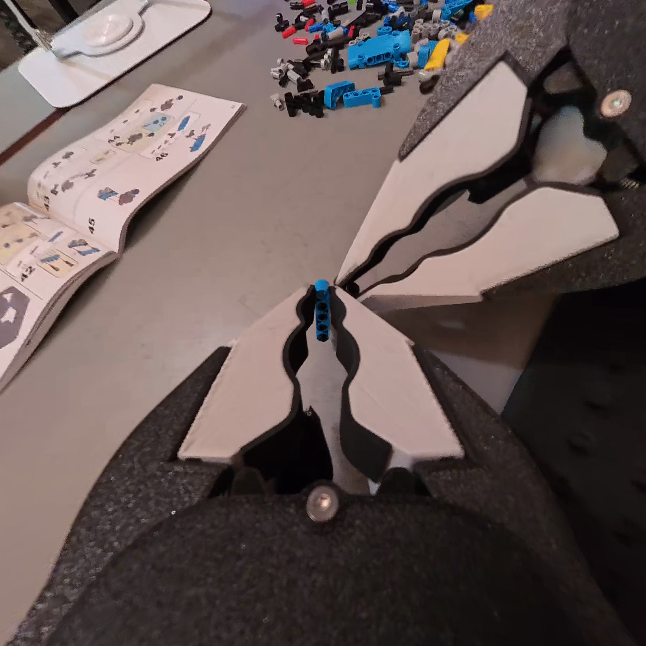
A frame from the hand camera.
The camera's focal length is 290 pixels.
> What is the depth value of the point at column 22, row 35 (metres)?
1.103 metres.
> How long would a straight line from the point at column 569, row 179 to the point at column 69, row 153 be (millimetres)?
378 millimetres.
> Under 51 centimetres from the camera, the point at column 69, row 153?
Yes.
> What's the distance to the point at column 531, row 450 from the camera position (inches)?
5.1 inches.
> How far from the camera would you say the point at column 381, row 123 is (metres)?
0.240 metres.
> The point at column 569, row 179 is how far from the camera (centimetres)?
9.8 centimetres.
